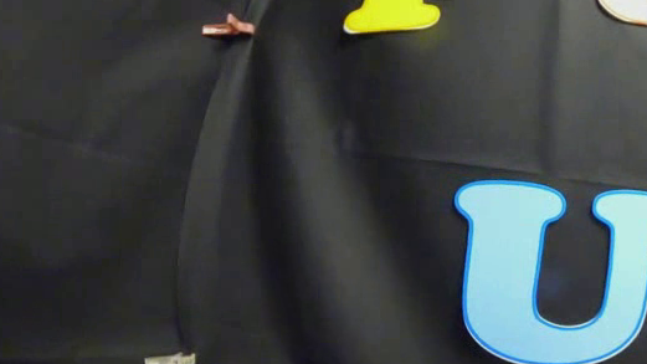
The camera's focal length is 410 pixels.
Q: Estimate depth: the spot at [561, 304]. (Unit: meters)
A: I'd estimate 0.451 m.
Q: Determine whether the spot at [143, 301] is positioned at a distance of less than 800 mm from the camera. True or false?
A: true
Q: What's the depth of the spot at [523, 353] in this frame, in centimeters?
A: About 45.7 cm from the camera.
